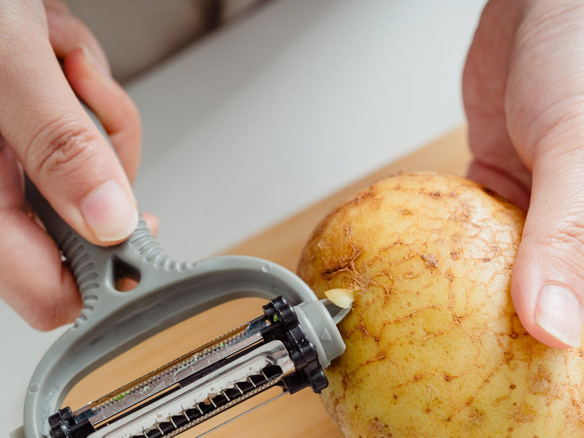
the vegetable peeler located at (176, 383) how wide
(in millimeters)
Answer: Best guess: 82 millimeters.
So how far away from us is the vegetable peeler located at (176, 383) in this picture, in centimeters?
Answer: The camera is 24.6 centimeters from the vegetable peeler located at (176, 383).
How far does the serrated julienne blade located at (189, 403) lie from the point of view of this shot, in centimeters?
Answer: Its depth is about 24.3 centimeters.
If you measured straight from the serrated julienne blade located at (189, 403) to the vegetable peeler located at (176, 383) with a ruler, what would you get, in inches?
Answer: My estimate is 0.3 inches.
